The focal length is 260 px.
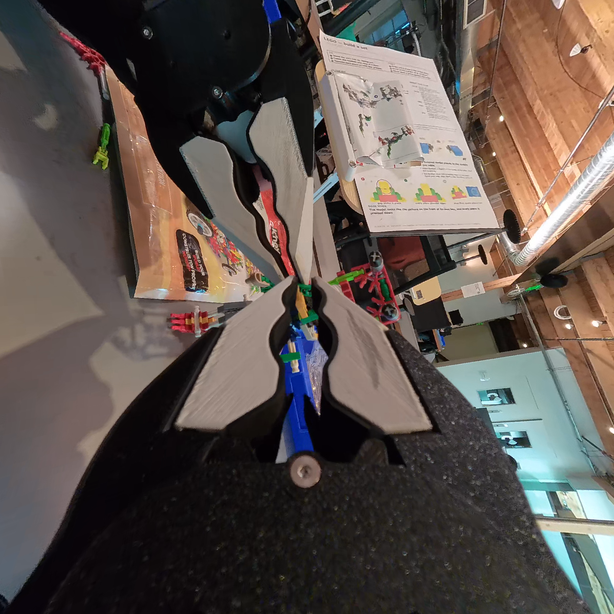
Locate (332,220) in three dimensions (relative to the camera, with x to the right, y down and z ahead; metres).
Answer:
(0.254, -0.860, 2.570)

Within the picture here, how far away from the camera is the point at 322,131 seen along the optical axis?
1.81m

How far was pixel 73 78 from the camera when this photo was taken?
0.782ft

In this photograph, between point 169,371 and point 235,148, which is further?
point 235,148

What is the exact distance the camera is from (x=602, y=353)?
182.78 inches

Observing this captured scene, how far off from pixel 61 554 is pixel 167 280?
237mm

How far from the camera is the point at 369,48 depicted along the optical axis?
20.87 inches

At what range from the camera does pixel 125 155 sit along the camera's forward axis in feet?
0.82

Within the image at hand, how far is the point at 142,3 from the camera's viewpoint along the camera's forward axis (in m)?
0.13

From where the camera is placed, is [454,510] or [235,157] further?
[235,157]

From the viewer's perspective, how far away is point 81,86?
0.800 feet

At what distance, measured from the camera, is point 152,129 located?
0.467ft

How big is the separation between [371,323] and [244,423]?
57mm

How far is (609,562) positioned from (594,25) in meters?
7.17

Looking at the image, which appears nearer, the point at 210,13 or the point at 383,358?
the point at 383,358

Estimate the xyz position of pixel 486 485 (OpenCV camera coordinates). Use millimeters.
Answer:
(37, 37, 53)

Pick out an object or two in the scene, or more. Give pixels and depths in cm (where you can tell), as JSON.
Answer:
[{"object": "deep blue plastic bin", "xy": [299, 392], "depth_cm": 37.0}, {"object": "flat cardboard box", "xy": [159, 212], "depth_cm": 26.1}, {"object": "orange rod", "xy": [301, 304]}]

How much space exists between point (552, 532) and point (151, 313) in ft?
23.90
